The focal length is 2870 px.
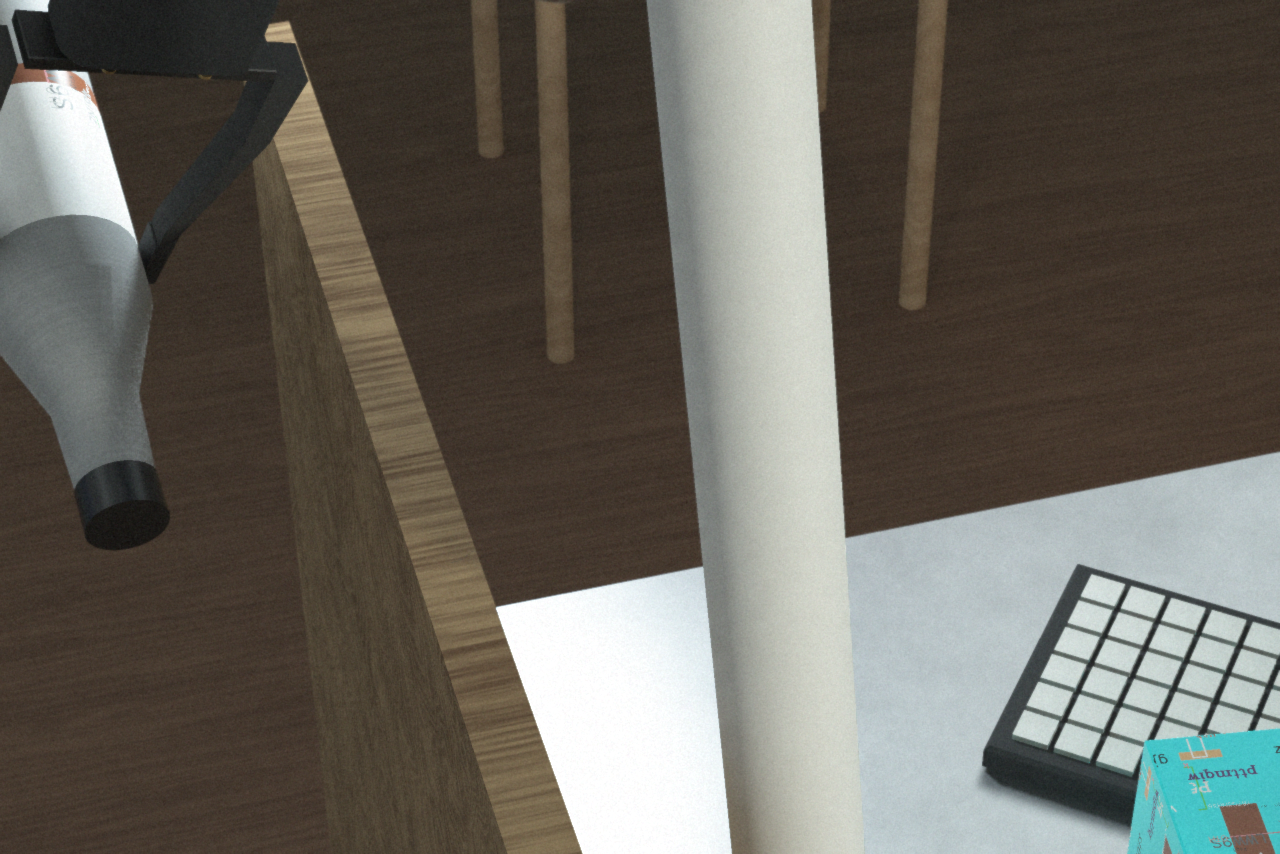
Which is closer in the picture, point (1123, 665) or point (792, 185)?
point (792, 185)

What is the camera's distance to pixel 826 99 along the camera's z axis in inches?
130.90

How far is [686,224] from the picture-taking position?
2.343 ft

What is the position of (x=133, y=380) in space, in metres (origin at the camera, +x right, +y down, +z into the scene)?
(-0.180, -0.017, 1.017)

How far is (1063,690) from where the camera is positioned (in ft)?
4.140

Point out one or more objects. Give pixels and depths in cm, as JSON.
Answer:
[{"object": "bottle", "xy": [76, 296], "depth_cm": 101.3}]

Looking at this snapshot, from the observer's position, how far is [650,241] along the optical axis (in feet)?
10.222

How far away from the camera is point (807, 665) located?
0.788 meters

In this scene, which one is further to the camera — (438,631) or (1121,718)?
(1121,718)

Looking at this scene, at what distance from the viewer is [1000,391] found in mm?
2916

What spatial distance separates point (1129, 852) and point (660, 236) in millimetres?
2136

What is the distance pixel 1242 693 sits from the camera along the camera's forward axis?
4.133ft

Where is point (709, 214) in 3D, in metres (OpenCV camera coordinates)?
(0.017, -0.052, 0.707)

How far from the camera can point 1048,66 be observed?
337.5cm

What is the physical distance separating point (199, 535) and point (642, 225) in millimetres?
658

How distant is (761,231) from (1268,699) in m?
0.625

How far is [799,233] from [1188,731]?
23.36 inches
